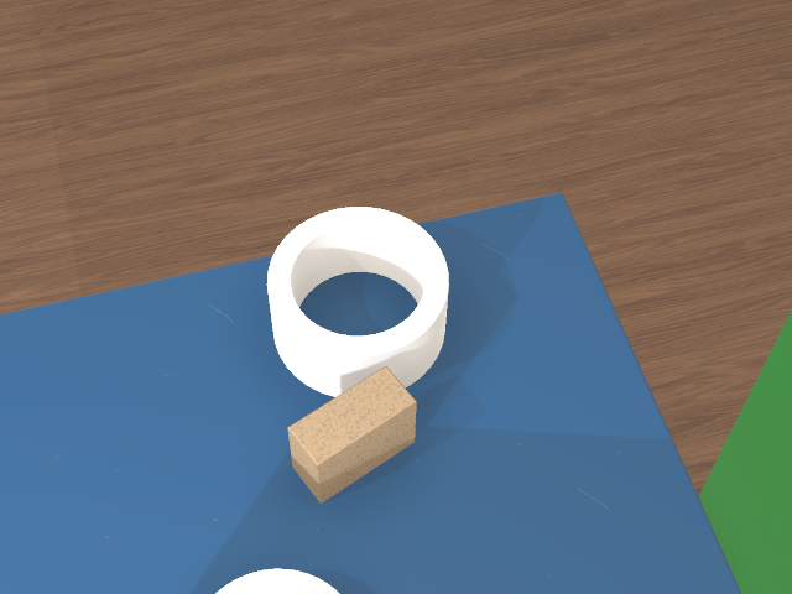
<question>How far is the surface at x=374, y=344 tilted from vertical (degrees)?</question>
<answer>90</answer>
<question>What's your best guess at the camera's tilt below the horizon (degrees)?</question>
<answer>56</answer>
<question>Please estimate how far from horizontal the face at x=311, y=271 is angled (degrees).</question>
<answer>90</answer>
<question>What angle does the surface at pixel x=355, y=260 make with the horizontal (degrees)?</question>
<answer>90</answer>
